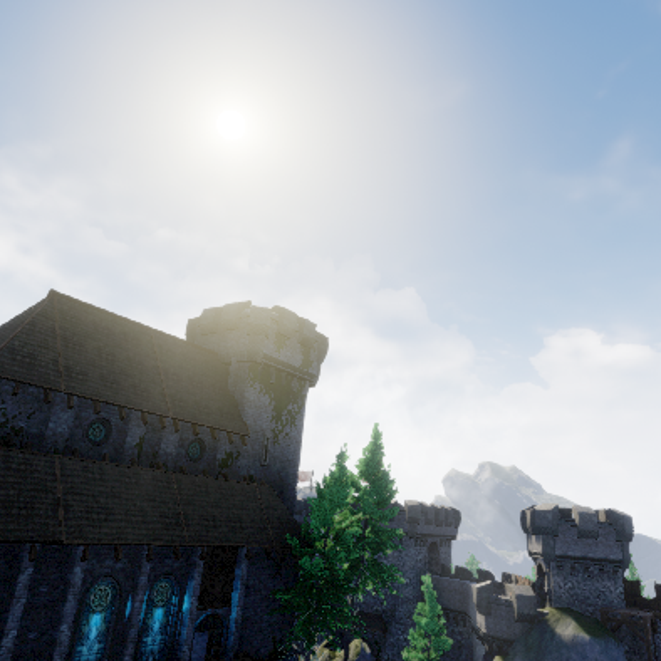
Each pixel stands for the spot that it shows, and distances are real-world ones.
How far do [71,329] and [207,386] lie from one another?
28.7 feet

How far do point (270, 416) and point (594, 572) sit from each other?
26.5 m

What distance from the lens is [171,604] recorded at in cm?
2476

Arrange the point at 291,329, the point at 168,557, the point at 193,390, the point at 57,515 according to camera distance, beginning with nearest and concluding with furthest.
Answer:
the point at 57,515 < the point at 168,557 < the point at 193,390 < the point at 291,329

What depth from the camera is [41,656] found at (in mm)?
20091

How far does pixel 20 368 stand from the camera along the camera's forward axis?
77.0ft

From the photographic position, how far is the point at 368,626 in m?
54.0

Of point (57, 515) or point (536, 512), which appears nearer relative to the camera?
point (57, 515)

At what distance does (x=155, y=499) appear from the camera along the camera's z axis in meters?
25.4

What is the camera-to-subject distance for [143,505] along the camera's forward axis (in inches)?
971

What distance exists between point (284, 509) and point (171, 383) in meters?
10.0

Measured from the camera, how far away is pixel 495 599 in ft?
133

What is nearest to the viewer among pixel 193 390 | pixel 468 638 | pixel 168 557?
pixel 168 557

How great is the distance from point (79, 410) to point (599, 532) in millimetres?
36558

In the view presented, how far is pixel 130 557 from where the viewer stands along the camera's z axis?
23.3 m

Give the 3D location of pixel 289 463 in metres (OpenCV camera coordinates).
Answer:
(-2.76, 9.10, 36.71)

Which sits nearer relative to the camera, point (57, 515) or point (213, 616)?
point (57, 515)

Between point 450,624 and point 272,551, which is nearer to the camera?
point 272,551

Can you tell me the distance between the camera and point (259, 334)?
35182 millimetres

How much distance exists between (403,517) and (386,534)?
2420 centimetres

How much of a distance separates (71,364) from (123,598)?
418 inches

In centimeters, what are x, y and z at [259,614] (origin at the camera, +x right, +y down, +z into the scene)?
(-374, 1503, 2879)

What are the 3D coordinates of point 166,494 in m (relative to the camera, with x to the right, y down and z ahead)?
(-7.83, 7.89, 26.17)
